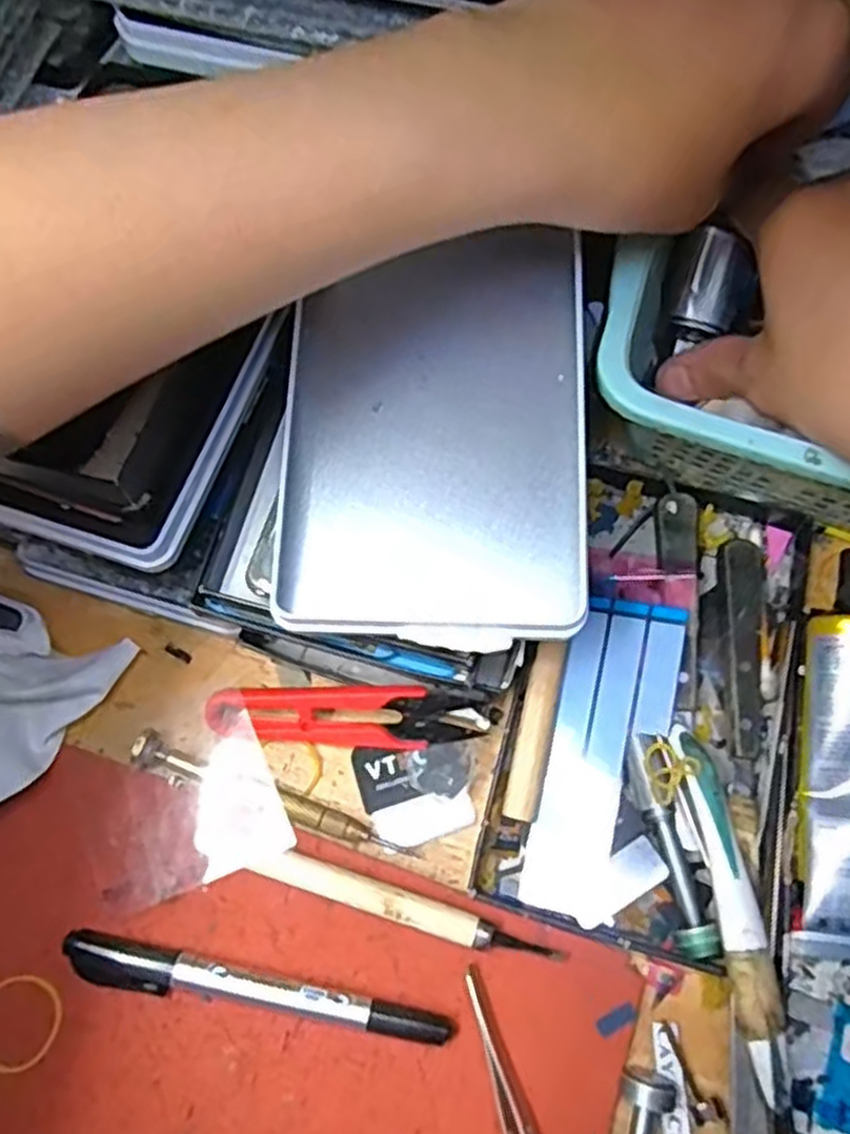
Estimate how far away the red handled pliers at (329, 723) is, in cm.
29.7
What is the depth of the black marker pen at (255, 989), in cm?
26.9
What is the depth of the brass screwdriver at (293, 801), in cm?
29.7
